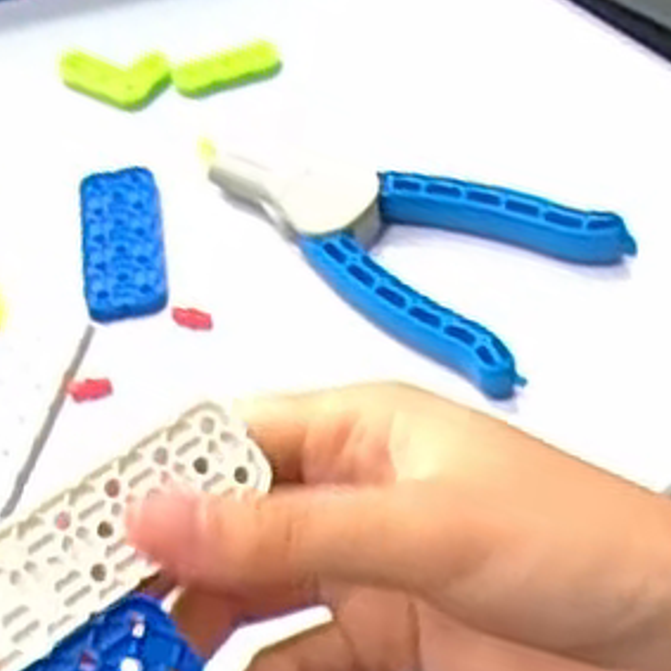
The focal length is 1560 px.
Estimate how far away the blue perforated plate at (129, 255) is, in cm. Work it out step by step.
Edge pixels: (118, 169), (128, 321)
Actual size parallel to the image plane ≈ 4.8 cm
Size in pixels = sqrt((128 - 118)^2 + (321 - 169)^2) = 152 px
Depth = focal length * actual size / size in pixels = 1560 * 4.8 / 152 = 49.3 cm
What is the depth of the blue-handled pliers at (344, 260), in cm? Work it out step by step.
Edge pixels: (203, 153), (636, 254)
Actual size parallel to the image plane ≈ 13.3 cm
Size in pixels = sqrt((636 - 203)^2 + (254 - 153)^2) = 445 px
Depth = focal length * actual size / size in pixels = 1560 * 13.3 / 445 = 46.6 cm
